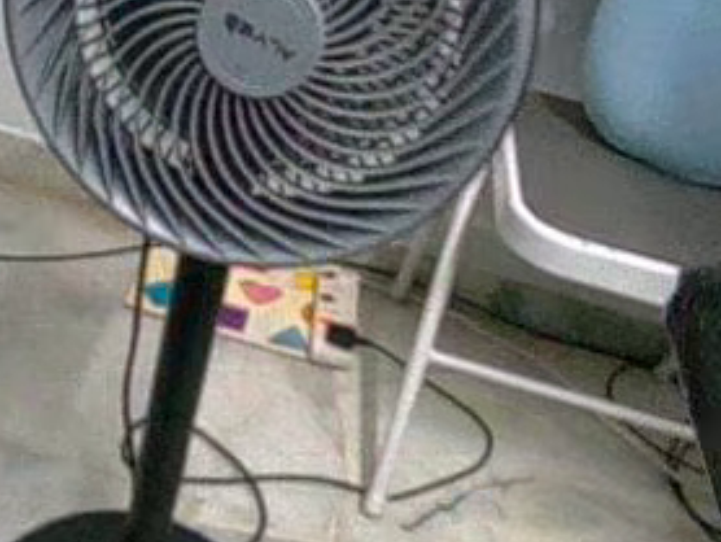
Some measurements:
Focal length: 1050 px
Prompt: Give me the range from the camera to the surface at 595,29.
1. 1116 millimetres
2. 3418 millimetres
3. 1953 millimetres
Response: 1.

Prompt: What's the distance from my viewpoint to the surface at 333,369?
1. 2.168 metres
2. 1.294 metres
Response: 2.

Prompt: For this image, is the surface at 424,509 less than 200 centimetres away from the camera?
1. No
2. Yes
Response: 2.

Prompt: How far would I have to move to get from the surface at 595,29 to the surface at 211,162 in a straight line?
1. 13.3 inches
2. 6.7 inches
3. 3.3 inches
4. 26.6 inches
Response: 4.

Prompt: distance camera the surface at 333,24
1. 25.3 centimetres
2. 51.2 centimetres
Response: 2.

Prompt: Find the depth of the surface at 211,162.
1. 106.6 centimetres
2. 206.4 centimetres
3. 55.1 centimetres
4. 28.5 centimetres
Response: 3.

